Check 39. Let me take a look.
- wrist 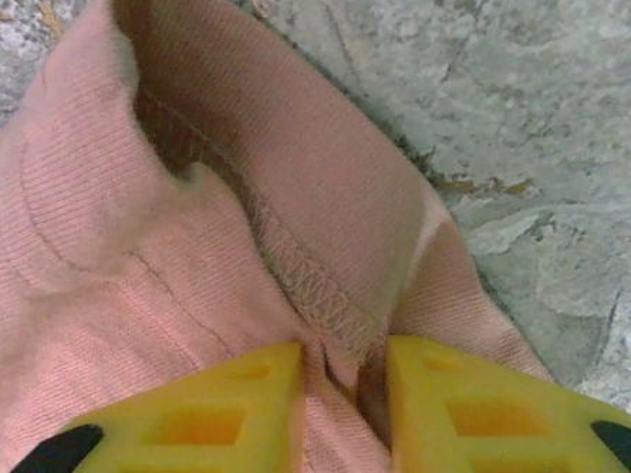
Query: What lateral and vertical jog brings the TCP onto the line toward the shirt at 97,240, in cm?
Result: 3.3 cm to the left and 3.1 cm up
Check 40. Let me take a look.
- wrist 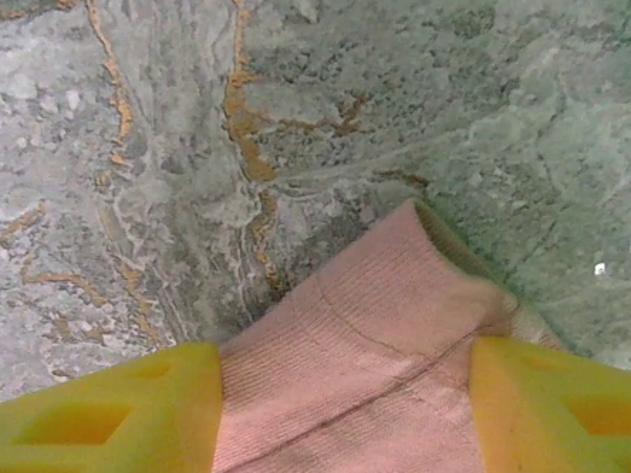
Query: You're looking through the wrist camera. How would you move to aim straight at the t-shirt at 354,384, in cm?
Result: 0.1 cm to the right and 0.5 cm down
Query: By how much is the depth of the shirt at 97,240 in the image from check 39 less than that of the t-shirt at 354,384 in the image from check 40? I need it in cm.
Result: 2.5 cm
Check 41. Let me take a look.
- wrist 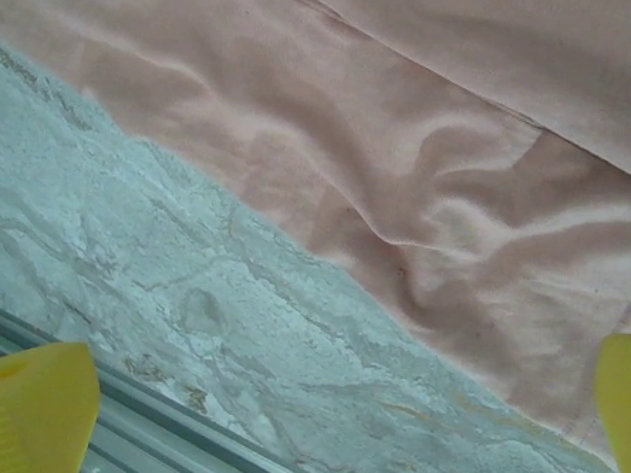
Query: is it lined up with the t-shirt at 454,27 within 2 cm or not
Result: no
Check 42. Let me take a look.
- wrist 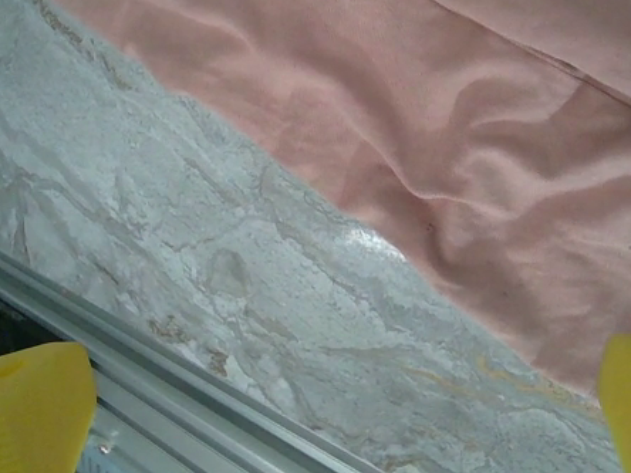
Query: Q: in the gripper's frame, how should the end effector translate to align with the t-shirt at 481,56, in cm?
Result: 5.2 cm to the right and 1.7 cm up
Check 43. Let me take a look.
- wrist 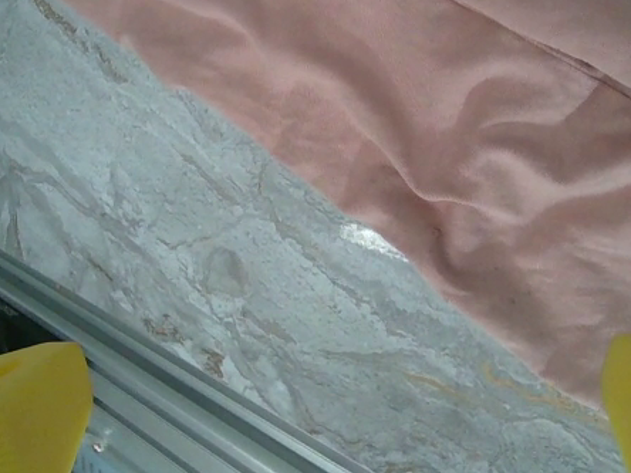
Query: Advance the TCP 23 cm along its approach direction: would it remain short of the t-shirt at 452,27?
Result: no
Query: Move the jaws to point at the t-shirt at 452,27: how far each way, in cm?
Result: 4.1 cm to the right and 2.8 cm up
